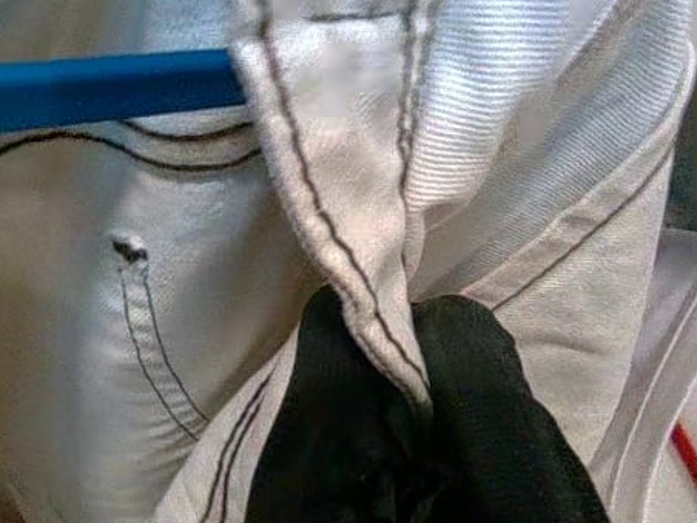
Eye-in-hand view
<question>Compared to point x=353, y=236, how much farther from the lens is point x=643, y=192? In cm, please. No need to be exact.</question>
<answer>3 cm.</answer>
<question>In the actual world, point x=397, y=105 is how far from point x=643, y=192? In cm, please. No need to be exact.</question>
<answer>5 cm.</answer>
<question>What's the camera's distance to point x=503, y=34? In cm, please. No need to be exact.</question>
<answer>7 cm.</answer>
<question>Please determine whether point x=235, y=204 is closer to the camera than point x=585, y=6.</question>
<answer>Nope.</answer>
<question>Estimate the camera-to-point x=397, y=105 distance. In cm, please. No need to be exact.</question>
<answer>7 cm.</answer>
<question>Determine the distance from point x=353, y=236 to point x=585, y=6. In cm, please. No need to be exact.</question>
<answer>4 cm.</answer>
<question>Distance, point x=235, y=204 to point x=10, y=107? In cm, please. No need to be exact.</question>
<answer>4 cm.</answer>
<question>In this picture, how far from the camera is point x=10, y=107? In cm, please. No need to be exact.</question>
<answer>7 cm.</answer>
